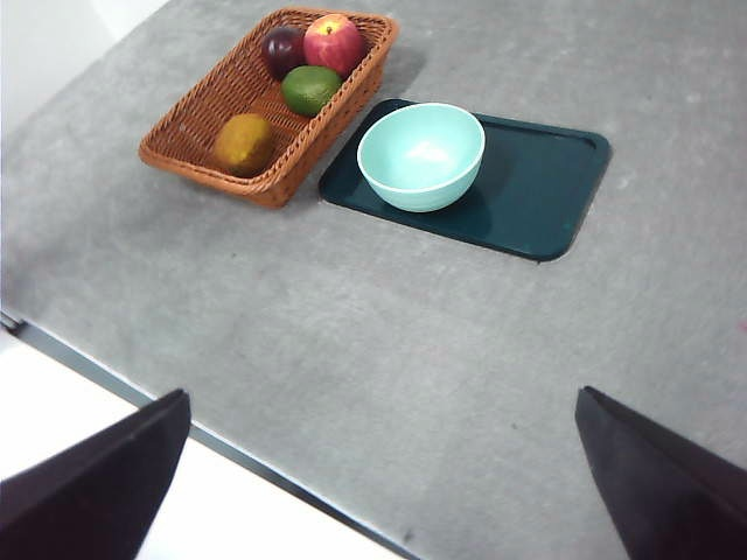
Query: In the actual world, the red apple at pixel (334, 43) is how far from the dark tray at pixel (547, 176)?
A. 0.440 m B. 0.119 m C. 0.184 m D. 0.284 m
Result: D
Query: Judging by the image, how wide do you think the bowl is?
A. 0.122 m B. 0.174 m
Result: A
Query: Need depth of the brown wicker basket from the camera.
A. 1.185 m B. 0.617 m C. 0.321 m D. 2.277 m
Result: B
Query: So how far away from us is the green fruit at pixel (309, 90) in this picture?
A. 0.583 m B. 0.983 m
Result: A
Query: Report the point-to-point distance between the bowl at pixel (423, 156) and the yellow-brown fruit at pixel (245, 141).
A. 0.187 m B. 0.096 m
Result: A
